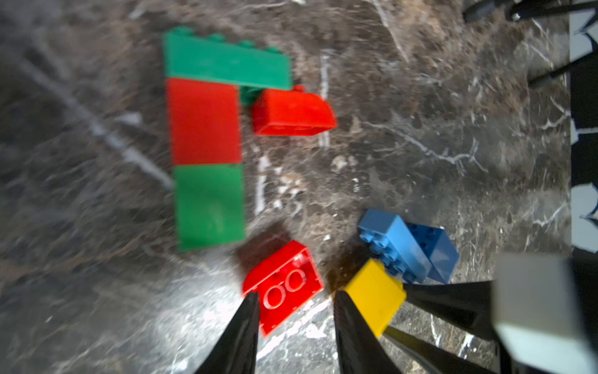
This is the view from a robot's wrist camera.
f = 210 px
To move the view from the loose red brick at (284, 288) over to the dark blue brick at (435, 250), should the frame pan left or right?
Right
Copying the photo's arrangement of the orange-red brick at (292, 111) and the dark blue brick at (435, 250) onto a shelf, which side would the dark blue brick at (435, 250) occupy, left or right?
Right
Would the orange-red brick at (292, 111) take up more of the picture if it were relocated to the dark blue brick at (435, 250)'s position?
No
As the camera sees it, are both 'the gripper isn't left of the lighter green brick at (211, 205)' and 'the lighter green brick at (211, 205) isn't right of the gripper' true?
Yes
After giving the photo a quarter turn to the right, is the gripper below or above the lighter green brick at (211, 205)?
Below
